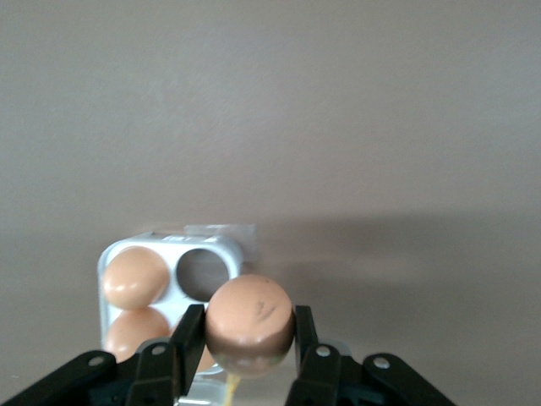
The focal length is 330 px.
Query: What is the distance between the camera and point (203,32)?
Result: about 250mm
Query: Depth to point (209,41), please.
Result: about 250mm
Query: Is the distance from the camera to point (61,382) smaller than the distance from the camera to point (283,74)?
Result: yep
Query: How far are point (256,70) and the egg seen at (136,276) from each other?
Result: about 173mm
Query: In this picture, how far from the camera is the egg seen at (136,276)?
Result: about 219mm
Query: Let me know the depth of point (368,54).
Result: about 246mm
Query: How far is point (256,70) from me, looking through this camera?
Result: about 251mm
Query: What's the depth of point (428,326) in this frame?
Result: about 266mm
